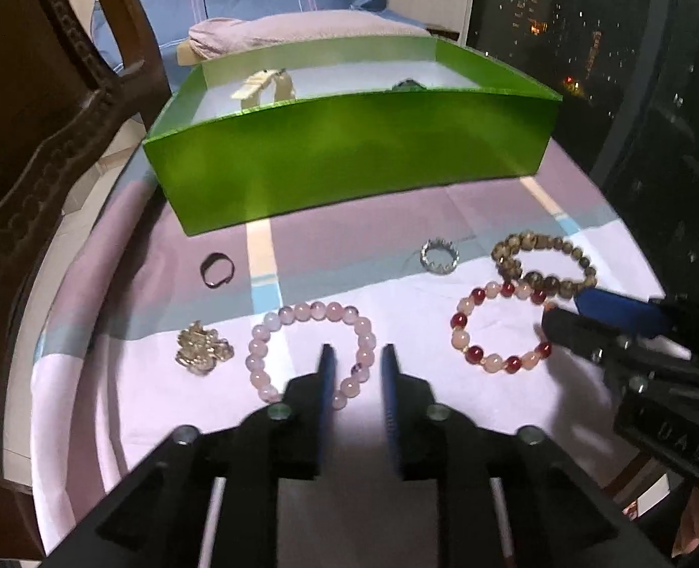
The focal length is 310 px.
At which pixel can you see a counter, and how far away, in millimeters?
(164, 407), 117 millimeters

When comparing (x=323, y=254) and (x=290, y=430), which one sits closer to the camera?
(x=290, y=430)

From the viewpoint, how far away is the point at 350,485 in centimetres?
10.1

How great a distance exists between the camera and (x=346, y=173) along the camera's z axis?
17.5 cm

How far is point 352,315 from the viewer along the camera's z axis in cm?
14.6

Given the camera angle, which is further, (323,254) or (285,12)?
(285,12)

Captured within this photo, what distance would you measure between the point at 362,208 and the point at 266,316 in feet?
0.297

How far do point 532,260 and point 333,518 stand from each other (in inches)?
6.73

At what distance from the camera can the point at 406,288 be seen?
15.5 cm

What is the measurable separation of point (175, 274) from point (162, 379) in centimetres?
6.5

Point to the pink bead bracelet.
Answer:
[313, 352]

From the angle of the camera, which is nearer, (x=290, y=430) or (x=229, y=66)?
(x=290, y=430)

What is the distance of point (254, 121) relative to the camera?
13.3 centimetres

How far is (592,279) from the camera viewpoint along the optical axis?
5.87 inches

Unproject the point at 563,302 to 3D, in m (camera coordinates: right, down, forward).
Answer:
(0.120, 0.012, 0.145)

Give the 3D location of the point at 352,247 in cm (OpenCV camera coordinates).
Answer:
(0.2, -2.0, 17.1)

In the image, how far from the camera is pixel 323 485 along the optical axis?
0.332ft

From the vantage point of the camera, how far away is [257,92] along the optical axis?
20.6 cm

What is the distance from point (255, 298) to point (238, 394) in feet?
0.164
